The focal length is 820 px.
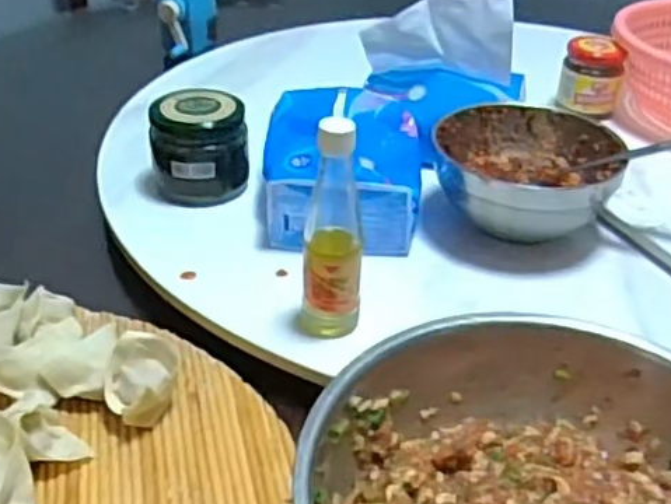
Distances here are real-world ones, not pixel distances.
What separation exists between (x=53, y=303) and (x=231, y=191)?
171 mm

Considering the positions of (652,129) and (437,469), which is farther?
(652,129)

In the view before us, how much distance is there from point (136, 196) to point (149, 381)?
21.0 centimetres

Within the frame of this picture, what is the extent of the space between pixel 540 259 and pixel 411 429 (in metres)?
0.210

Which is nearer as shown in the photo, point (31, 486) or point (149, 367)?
point (31, 486)

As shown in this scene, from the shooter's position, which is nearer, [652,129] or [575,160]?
[575,160]

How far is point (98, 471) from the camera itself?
429 millimetres

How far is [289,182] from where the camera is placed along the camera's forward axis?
0.553 meters

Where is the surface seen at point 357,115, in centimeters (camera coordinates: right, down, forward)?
(1.7, -10.3, 61.9)

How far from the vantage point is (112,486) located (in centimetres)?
42.1

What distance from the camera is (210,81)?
81.5cm

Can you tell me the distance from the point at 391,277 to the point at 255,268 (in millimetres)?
93

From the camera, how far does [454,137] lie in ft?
2.056

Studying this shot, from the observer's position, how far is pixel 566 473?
41.4 centimetres

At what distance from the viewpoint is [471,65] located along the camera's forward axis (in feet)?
2.207

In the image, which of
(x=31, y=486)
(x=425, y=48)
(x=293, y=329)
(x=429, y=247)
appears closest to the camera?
(x=31, y=486)

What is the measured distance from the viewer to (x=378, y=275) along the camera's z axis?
22.12 inches

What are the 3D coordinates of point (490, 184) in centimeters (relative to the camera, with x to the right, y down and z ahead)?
(10.6, -4.6, 55.7)

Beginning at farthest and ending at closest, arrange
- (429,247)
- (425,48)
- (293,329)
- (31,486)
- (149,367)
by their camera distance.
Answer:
(425,48) → (429,247) → (293,329) → (149,367) → (31,486)

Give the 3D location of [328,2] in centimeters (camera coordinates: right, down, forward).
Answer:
(-1.6, -57.0, 186.6)

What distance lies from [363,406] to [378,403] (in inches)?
0.50

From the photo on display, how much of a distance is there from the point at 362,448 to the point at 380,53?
36.7cm

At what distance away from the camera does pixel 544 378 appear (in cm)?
44.4
